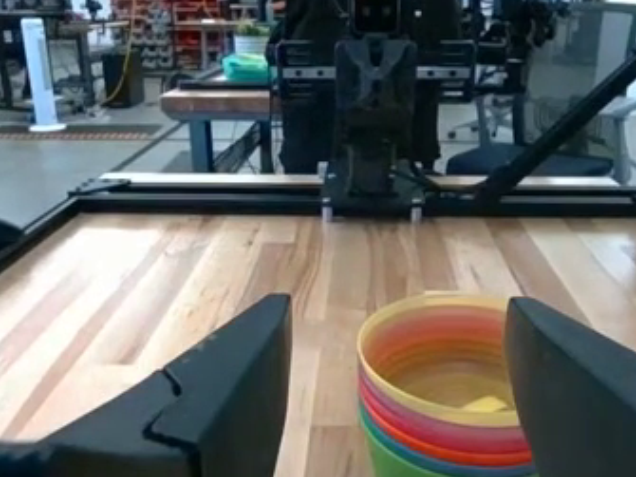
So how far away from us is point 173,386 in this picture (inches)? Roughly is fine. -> It's about 3 inches away.
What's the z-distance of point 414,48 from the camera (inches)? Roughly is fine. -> Its depth is about 23 inches.
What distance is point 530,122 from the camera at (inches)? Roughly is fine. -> Depth: 100 inches.
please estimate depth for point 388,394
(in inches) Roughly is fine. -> The depth is 12 inches.
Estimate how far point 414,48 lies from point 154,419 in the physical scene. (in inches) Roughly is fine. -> Looks like 22 inches.
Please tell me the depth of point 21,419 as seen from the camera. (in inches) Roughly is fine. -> About 16 inches from the camera.
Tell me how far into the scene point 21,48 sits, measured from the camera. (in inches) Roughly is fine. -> Point 21,48 sits about 207 inches away.
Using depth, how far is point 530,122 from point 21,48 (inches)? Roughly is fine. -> 177 inches
